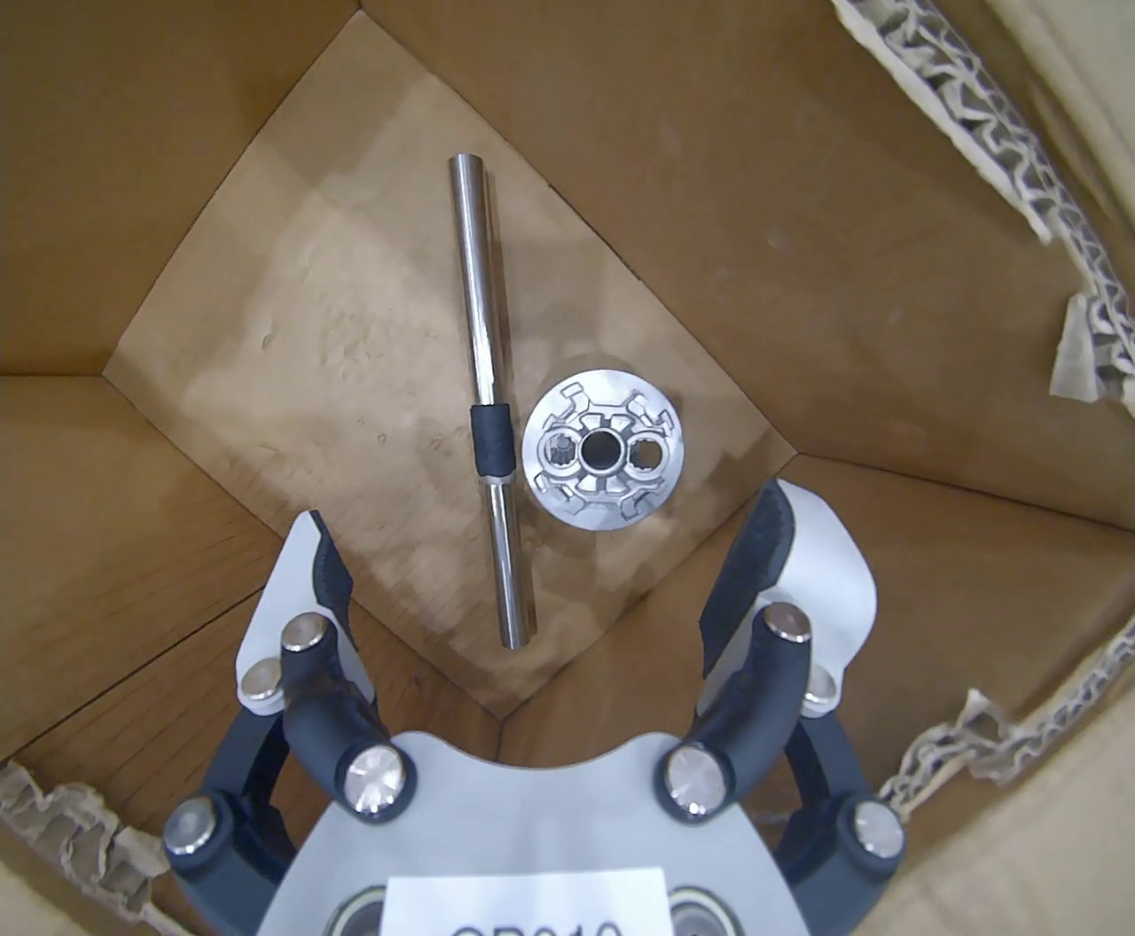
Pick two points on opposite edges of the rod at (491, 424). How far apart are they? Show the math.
Real size ≈ 22.9 cm
Endpoints: (462, 153), (516, 648)
Size in pixels = √((516 - 462)² + (648 - 153)²) = 498 px
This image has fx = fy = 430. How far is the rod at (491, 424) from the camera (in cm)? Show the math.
Distance from the camera = focal length × real size / size in pixels = 430 × 22.9 / 498 = 19.8 cm
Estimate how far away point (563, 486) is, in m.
0.179
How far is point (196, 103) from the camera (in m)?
0.148
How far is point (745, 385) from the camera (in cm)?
19.6
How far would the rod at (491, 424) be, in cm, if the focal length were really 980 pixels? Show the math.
Distance from the camera = focal length × real size / size in pixels = 980 × 22.9 / 498 = 45.1 cm
